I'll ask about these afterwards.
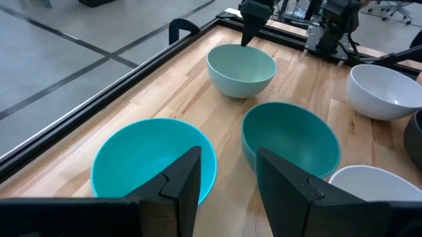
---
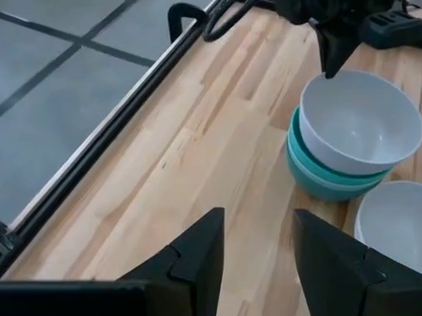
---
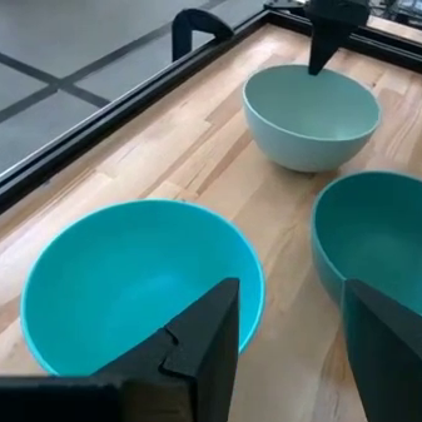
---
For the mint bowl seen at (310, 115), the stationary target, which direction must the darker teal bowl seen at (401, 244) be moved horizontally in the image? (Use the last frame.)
left
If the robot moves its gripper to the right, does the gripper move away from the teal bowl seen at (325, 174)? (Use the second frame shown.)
no
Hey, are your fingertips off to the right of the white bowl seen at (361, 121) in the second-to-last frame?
no
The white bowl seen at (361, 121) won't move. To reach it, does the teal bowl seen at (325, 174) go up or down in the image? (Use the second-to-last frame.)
up
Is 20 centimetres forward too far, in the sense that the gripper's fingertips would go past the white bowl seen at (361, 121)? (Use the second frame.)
no
